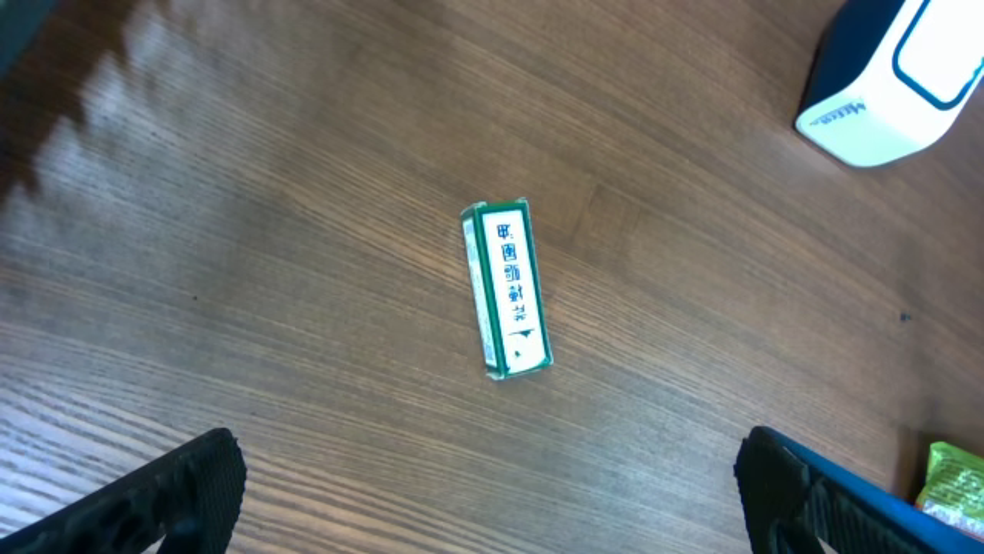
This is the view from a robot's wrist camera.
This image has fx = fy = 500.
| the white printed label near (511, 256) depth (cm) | 27 |
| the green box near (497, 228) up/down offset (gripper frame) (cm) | down: 2 |
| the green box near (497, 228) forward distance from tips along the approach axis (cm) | 18 |
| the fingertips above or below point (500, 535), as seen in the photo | above |
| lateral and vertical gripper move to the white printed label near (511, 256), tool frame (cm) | right: 1; down: 4 |
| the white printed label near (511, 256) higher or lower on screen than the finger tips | higher |
